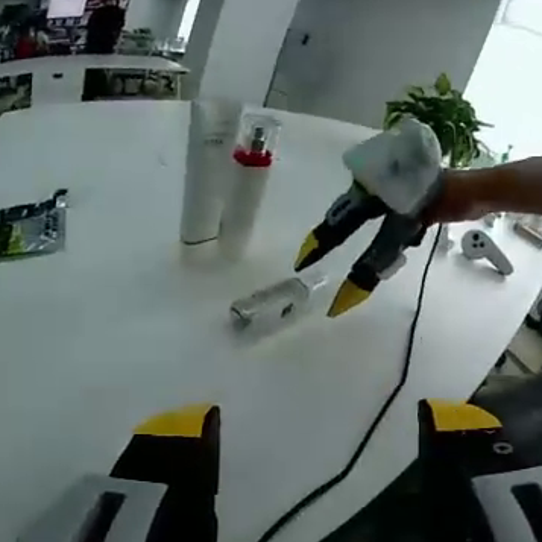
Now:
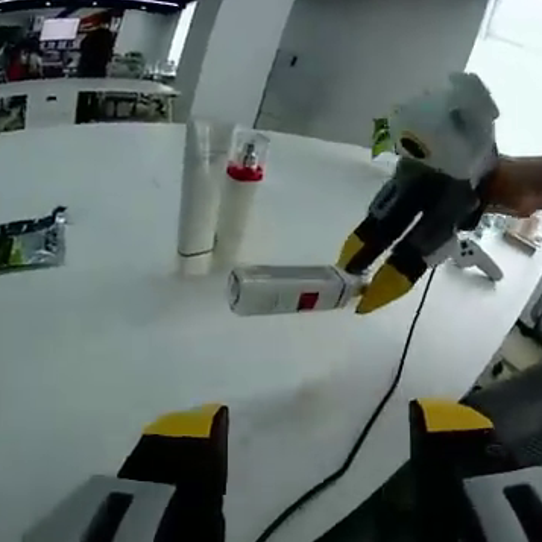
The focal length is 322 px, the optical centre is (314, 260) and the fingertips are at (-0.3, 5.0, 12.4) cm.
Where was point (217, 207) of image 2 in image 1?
[223, 193]
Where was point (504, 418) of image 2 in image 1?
[513, 418]
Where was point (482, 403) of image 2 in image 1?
[490, 403]
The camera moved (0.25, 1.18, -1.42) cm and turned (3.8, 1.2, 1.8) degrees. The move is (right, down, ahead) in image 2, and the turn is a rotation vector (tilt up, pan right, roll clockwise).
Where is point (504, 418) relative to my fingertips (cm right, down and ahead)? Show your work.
In image 1: (513, 418)
Lens distortion: too large to triangulate
Estimated depth: about 23.1 cm
Right of the camera: about 17.5 cm
Down from the camera: about 14.5 cm
From the fingertips = (right, down, depth) - fingertips = (17.5, 14.5, 23.1) - (-0.3, 5.0, 12.4) = (17.8, 9.5, 10.7) cm
Between the fingers? no
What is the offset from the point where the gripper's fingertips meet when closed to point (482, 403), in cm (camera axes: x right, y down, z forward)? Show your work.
In image 1: (490, 403)
Lens distortion: too large to triangulate
Estimated depth: about 27.8 cm
Right of the camera: about 17.4 cm
Down from the camera: about 14.8 cm
From the fingertips = (right, down, depth) - fingertips = (17.4, 14.8, 27.8) - (-0.3, 5.0, 12.4) = (17.7, 9.8, 15.4) cm
Between the fingers? no
